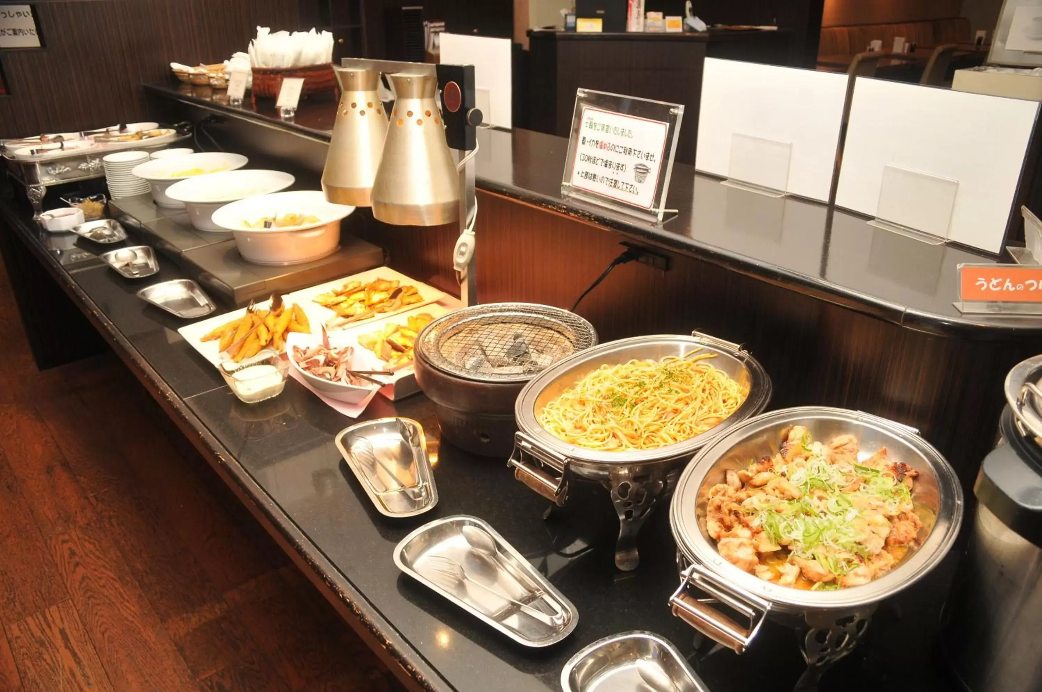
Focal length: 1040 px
The estimated depth of the chafing dish food pan at column 790, row 602 from the camera is 1.14 m.
The estimated depth of the spaghetti in chafing dish at column 643, row 403 from the camera is 1.53 m.
The estimated depth of the metal chafing dish at column 626, row 466 from the camera is 1.35 m.
The estimated depth of the metal serving tray at column 486, row 579 from the camera is 1.44 m.
The estimated depth of the white serving platter at column 365, row 279 from the camera is 2.39 m.
Width-wise, the chafing dish food pan at column 790, row 602 comes in at 0.36 m.
The length of the metal serving tray at column 486, row 579 is about 0.26 m.
